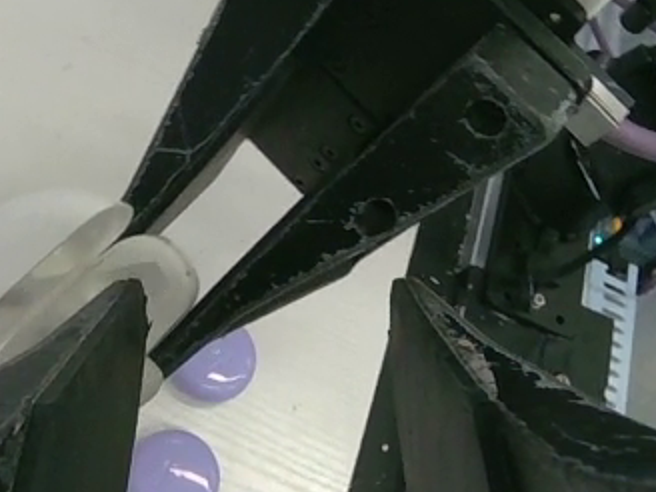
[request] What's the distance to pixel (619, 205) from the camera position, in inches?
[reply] approx. 19.0 inches
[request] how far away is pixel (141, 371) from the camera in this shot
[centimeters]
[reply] approx. 14.0 centimeters
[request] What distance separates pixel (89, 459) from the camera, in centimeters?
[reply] approx. 10.3 centimeters
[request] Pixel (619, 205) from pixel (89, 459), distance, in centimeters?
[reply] approx. 43.5 centimeters
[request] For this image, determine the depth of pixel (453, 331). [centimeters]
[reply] approx. 11.6 centimeters
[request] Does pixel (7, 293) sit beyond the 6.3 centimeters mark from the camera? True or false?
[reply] true
